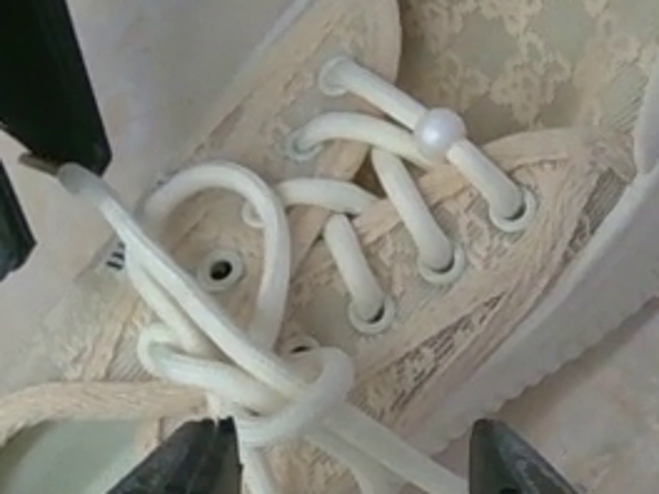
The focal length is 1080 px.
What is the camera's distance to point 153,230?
20.8 cm

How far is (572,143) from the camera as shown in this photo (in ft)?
0.641

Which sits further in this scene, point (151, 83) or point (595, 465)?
point (151, 83)

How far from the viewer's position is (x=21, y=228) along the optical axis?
0.207 metres

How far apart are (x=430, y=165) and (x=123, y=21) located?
136 mm

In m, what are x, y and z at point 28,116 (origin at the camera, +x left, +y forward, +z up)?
(0.060, 0.221, 0.026)

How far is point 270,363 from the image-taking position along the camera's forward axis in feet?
0.584

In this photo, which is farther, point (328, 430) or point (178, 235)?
point (178, 235)

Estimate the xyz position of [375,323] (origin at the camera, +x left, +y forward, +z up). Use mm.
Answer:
(-9, 200, -14)

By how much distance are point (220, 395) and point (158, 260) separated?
0.027m

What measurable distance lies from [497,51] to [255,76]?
5.0 centimetres

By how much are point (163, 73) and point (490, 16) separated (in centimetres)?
10.9

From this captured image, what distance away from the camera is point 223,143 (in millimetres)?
220

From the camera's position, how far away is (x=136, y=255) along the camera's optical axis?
7.76 inches

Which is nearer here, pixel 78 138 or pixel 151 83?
pixel 78 138

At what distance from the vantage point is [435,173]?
20.3 centimetres

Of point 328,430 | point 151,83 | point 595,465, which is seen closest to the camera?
point 328,430

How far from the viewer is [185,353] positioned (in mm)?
188

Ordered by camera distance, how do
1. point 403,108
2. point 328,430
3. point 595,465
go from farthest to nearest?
point 595,465 > point 403,108 > point 328,430

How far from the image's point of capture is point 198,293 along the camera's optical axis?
0.608 feet

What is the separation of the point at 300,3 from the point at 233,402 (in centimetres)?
9.3

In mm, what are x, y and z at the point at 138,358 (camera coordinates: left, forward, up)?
(35, 200, -21)

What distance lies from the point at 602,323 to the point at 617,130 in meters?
0.042
